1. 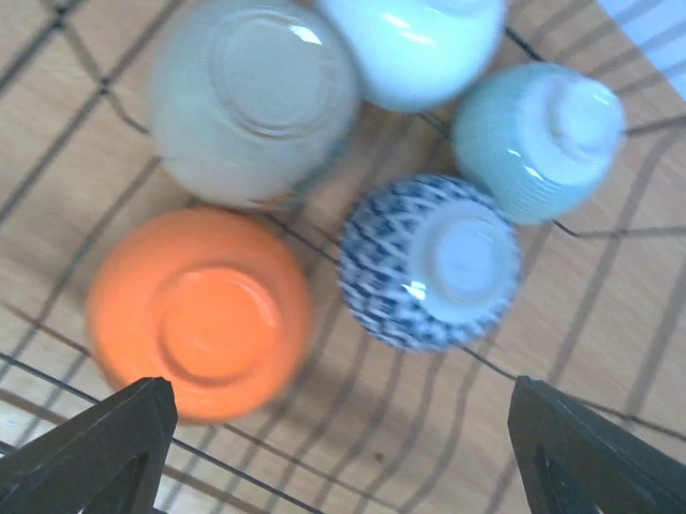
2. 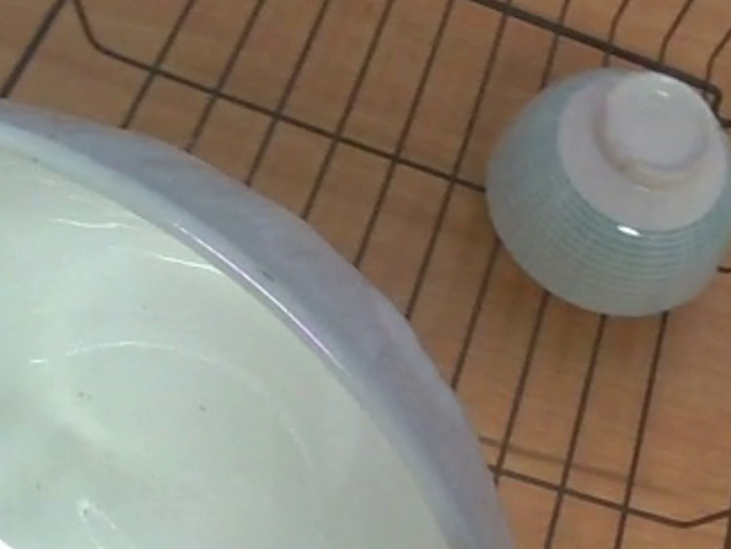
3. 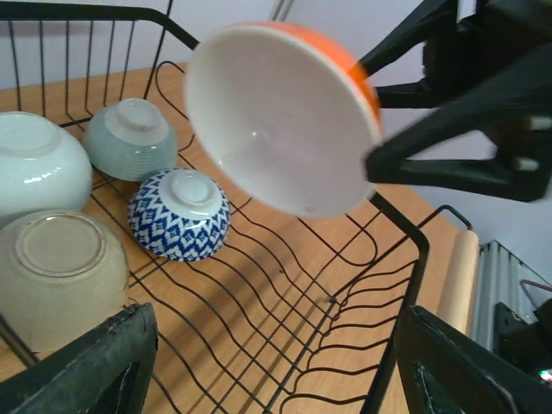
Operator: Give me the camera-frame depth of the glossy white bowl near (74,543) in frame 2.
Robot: 14.7 centimeters.
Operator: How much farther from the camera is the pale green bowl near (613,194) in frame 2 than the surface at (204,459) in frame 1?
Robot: 8.4 centimeters.
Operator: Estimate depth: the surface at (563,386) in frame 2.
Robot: 37.7 centimeters.
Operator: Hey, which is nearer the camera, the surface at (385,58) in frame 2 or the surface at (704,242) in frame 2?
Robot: The surface at (704,242) in frame 2.
